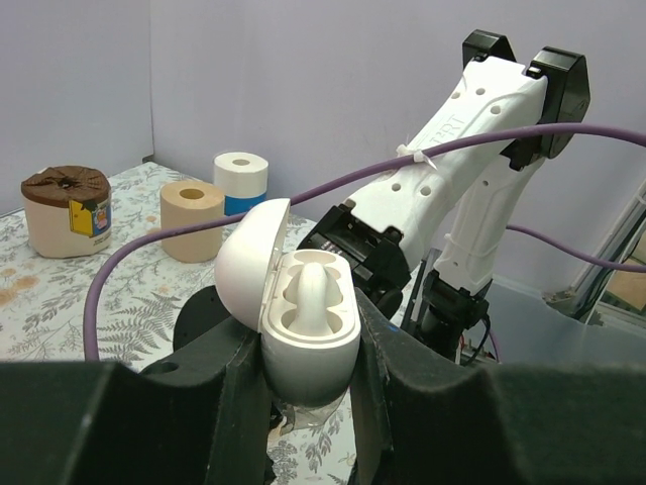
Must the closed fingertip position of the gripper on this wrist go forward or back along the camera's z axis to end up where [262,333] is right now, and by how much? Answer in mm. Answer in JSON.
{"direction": "back", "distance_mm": 52}

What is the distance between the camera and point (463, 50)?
0.335m

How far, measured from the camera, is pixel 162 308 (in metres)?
0.581

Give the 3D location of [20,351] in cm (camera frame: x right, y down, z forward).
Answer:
(-36.0, 12.8, 47.8)

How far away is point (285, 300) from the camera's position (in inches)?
3.82

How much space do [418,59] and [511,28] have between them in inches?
6.00

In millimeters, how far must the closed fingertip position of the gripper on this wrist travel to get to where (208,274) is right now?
548

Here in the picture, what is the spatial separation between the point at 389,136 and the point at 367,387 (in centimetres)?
76.6

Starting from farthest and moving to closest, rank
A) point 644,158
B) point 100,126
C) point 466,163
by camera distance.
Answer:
point 100,126 > point 644,158 > point 466,163

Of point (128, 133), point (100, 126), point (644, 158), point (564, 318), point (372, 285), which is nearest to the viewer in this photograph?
point (372, 285)

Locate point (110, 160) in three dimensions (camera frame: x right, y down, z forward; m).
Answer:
(-0.473, -0.198, 0.908)

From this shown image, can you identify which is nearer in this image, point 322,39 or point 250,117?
point 322,39

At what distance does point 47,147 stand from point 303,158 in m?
0.506

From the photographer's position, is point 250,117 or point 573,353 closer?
point 573,353

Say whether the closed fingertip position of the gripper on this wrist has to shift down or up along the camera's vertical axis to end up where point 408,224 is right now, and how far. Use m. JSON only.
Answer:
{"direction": "up", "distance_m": 0.033}

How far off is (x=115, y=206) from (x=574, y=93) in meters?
0.775

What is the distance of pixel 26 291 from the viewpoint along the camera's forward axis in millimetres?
559

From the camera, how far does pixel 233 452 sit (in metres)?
0.068

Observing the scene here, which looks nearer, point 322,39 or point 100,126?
point 322,39

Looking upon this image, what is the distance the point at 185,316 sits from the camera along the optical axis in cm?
23.5

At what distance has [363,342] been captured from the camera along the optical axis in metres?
0.093

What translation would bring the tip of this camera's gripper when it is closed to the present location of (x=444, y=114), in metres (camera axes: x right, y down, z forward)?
(0.104, -0.122, 0.163)

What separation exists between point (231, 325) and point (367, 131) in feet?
2.479

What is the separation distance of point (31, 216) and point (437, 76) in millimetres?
711

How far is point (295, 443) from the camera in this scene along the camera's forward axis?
0.446 meters

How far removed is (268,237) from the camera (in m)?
0.101

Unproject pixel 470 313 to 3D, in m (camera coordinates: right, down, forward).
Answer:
(0.209, 0.091, 0.530)
